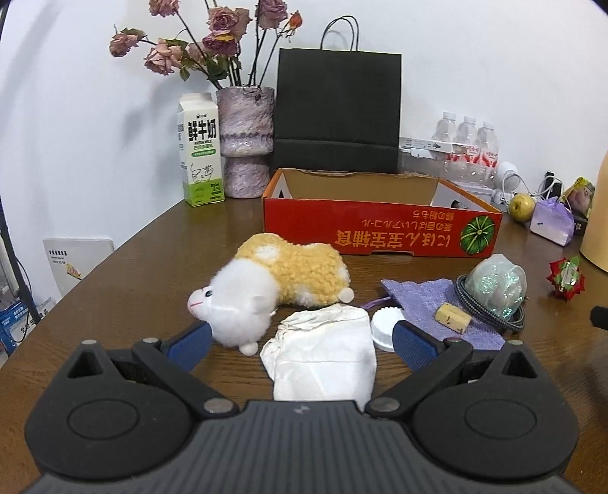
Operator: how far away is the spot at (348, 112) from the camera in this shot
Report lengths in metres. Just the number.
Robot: 0.508
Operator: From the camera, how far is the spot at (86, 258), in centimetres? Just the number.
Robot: 79.0
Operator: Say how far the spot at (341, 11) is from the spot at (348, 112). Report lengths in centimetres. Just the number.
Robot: 29.8
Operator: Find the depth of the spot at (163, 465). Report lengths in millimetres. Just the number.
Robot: 37
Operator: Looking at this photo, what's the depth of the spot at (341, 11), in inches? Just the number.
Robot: 19.3
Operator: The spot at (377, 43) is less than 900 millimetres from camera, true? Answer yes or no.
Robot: yes
